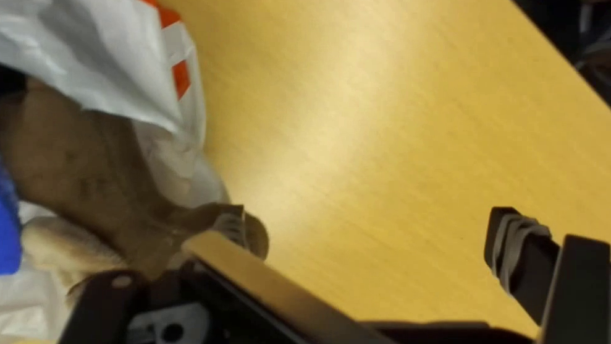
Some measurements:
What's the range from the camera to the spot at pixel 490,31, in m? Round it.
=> 0.33 m.
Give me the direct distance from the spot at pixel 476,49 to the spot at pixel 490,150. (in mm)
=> 85 mm.
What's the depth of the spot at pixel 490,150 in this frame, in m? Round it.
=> 0.37 m.
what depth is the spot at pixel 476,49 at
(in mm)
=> 334 mm.
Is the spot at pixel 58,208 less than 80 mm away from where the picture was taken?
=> No.
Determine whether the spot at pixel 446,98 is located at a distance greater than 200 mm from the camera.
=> Yes.
